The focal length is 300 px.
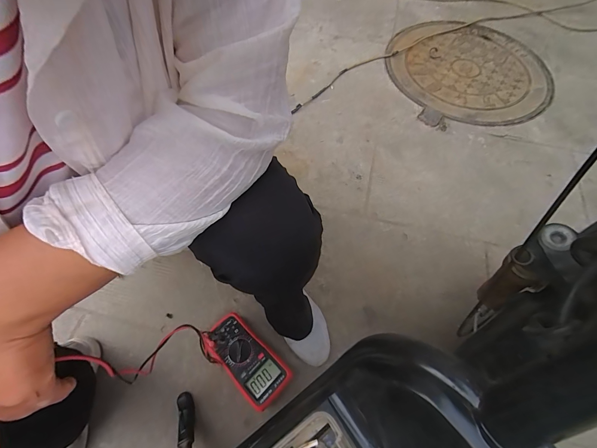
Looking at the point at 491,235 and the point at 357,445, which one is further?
the point at 491,235

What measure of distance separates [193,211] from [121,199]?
45 mm

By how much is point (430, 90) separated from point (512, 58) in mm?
430

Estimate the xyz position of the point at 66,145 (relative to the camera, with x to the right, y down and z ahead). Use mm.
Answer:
(-150, -50, 191)

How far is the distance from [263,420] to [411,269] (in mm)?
465

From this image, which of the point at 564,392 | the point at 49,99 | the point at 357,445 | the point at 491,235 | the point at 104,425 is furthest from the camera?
the point at 491,235

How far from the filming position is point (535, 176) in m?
0.892

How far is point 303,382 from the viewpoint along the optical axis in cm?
61.5

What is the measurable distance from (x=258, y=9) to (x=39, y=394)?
296mm

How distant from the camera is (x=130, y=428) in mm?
580

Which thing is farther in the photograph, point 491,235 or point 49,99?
point 491,235

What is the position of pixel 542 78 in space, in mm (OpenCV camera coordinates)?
(926, -552, 1125)

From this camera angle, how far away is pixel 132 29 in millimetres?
175

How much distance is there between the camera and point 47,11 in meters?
0.123

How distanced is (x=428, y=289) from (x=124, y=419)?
0.707 m

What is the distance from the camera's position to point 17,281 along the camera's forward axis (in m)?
0.179

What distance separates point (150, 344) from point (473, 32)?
5.234 ft

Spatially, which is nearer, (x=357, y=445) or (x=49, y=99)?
(x=49, y=99)

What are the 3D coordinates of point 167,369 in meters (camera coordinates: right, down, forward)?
(-0.276, 0.307, 0.625)

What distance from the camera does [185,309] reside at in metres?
0.667

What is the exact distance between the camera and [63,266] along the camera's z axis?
0.607ft

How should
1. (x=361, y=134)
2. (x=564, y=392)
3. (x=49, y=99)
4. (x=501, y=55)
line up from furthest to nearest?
(x=501, y=55) > (x=361, y=134) > (x=564, y=392) > (x=49, y=99)

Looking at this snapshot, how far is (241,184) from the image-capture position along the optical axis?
9.14 inches
